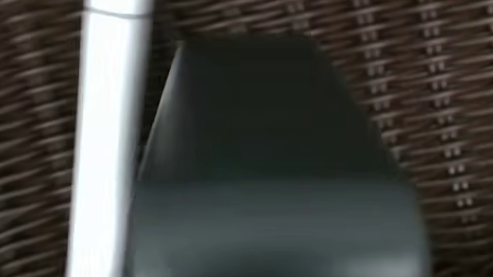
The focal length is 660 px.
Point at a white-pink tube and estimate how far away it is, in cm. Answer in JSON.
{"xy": [110, 142], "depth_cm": 20.1}
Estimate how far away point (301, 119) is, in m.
0.098
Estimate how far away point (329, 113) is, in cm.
10.1
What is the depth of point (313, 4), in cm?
22.5
